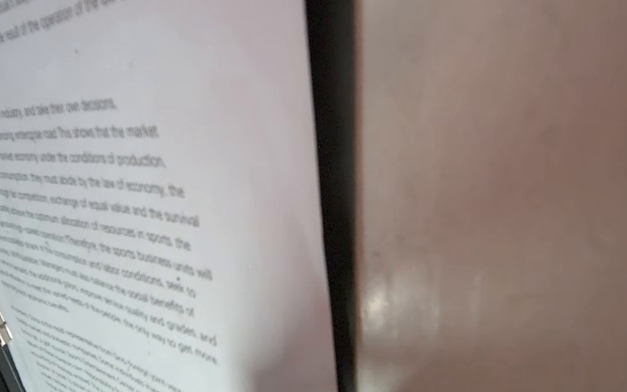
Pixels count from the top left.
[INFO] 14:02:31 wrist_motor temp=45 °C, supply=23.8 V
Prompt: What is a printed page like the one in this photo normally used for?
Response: It is used for reading written information.

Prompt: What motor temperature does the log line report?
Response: 45 °C

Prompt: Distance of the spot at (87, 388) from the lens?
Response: 0.162 m

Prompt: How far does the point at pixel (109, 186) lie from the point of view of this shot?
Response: 0.098 m

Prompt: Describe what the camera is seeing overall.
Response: A white page of blurry printed English text fills much of the left side, seen at a slant. A dark strip runs along its right edge, and beyond that is a plain, slightly shiny pinkish-beige surface.

